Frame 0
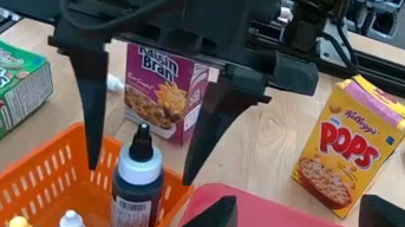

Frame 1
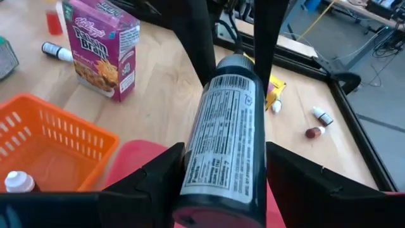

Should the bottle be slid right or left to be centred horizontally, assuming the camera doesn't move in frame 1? left
